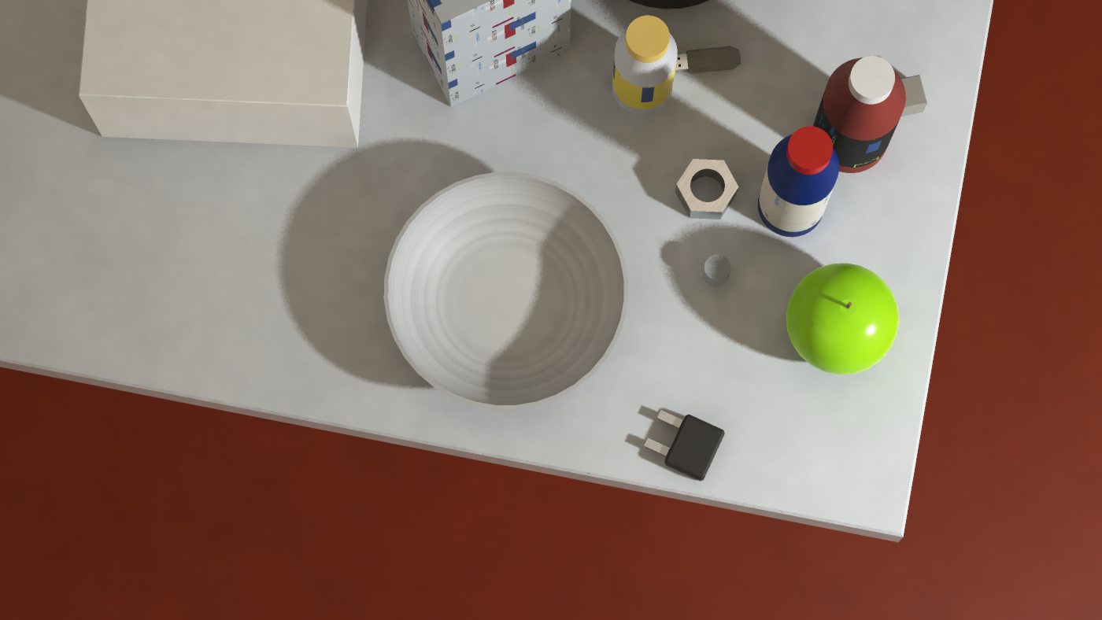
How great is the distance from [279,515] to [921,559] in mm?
667

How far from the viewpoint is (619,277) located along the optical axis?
1.830 metres

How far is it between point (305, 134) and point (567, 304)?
0.732ft

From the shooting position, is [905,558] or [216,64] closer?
[216,64]

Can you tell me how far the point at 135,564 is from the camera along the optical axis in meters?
2.697

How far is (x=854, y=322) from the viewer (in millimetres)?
1786

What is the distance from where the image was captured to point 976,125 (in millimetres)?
2804

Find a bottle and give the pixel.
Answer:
(798, 182)

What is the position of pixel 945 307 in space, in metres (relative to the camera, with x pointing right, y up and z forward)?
(0.417, 0.003, 2.759)

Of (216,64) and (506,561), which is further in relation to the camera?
(506,561)

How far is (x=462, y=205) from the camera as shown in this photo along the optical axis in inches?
72.97

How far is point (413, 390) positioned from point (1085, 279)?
1.137 meters

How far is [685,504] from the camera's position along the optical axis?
8.895ft

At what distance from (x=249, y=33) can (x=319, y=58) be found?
0.052 m

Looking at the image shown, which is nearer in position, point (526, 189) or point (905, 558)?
point (526, 189)

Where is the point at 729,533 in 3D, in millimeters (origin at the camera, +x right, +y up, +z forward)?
(185, -232, 2704)

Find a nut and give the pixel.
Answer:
(711, 171)

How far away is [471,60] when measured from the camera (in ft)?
5.963

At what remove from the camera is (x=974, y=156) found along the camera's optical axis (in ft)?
9.174
